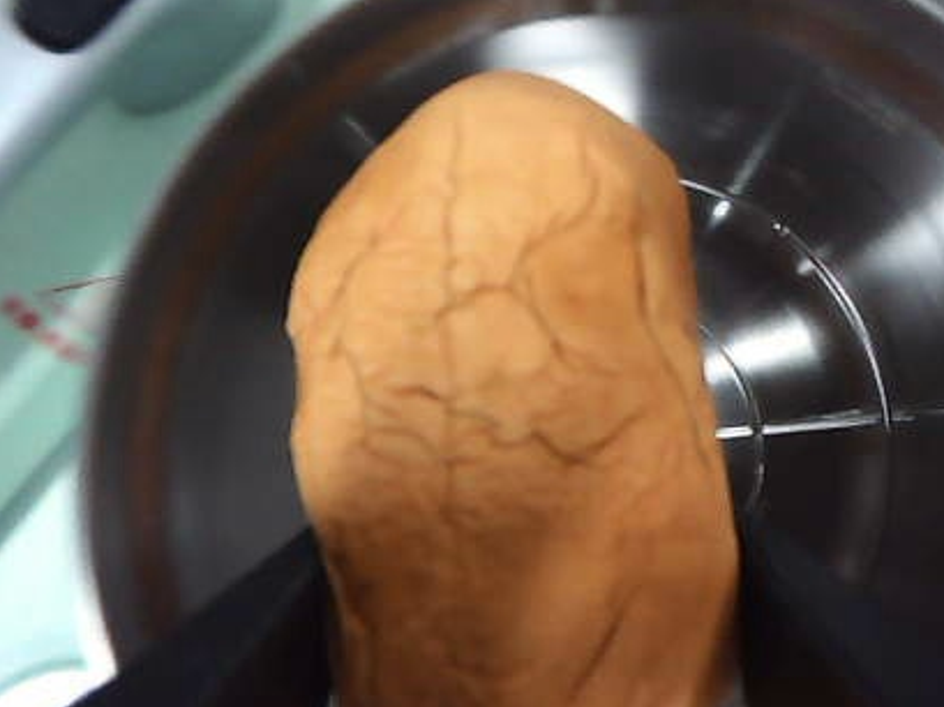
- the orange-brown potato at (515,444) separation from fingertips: 0.9 in
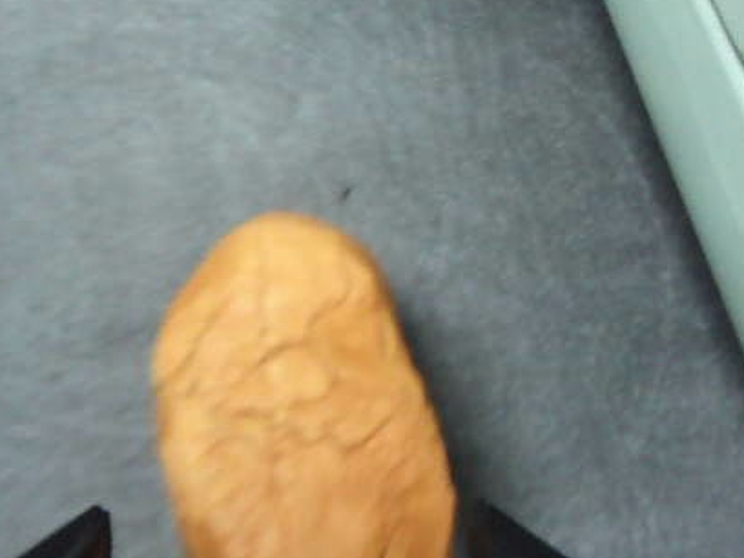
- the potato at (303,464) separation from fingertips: 0.6 in
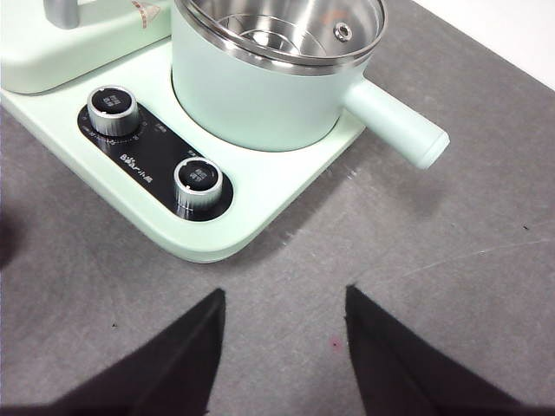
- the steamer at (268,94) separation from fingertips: 7.1 in
